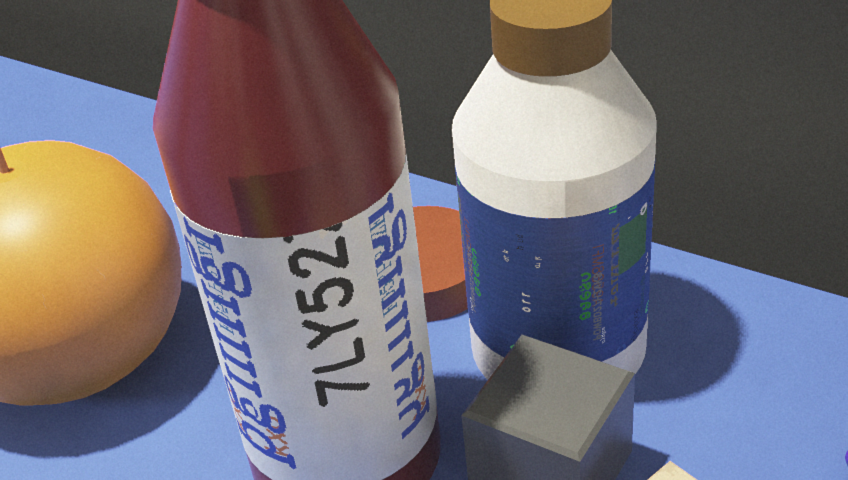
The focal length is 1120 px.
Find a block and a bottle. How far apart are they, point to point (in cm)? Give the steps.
Block: pixel (550, 417), depth ≈ 27.9 cm
Bottle: pixel (556, 188), depth ≈ 27.8 cm
Offset across the image ≈ 5.7 cm
Depth offset = 27.9 − 27.8 = 0.1 cm
Total distance = √(offset across the image² + depth offset²) = √(5.7² + 0.1²) = 5.7 cm
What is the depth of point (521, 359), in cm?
29.6
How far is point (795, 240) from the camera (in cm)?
52.7
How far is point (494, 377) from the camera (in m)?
0.292
